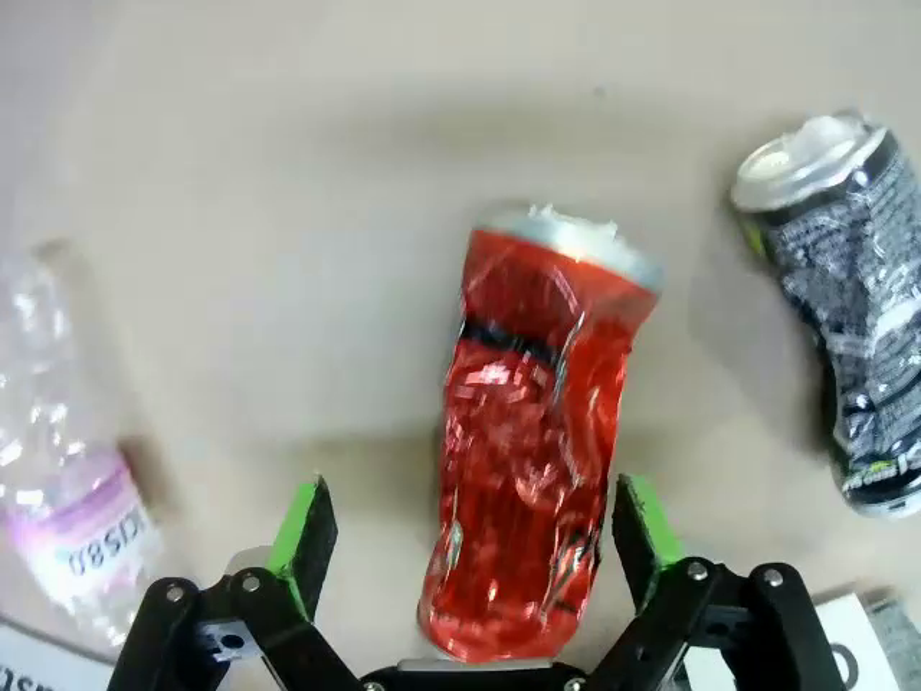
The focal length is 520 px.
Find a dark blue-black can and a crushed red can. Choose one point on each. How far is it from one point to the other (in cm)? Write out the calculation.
Dark blue-black can: at (848, 347), depth: about 12.8 cm
Crushed red can: at (536, 439), depth: about 12.4 cm
Offset in the image plane: about 10.3 cm
Depth offset = 12.8 - 12.4 = 0.4 cm
Distance = sqrt(offset in the image plane^2 + depth offset^2) = sqrt(10.3^2 + 0.4^2) = 10.3 cm
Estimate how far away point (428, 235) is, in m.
0.15
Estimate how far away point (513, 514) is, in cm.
13.1
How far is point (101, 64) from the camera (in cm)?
12.8
